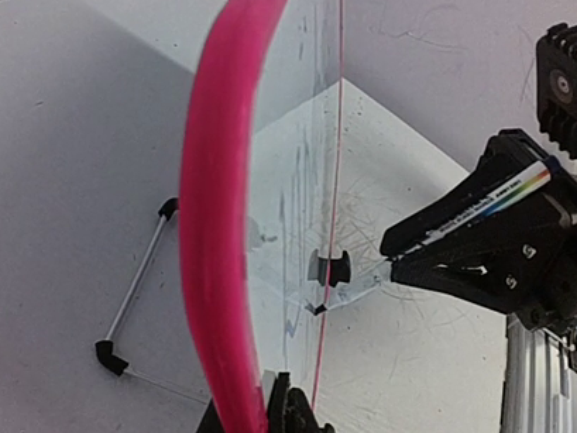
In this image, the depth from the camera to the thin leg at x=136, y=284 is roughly 33.3 cm.
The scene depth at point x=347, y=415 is 35.3 cm.
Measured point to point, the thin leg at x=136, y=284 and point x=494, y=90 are 59.3 cm apart.
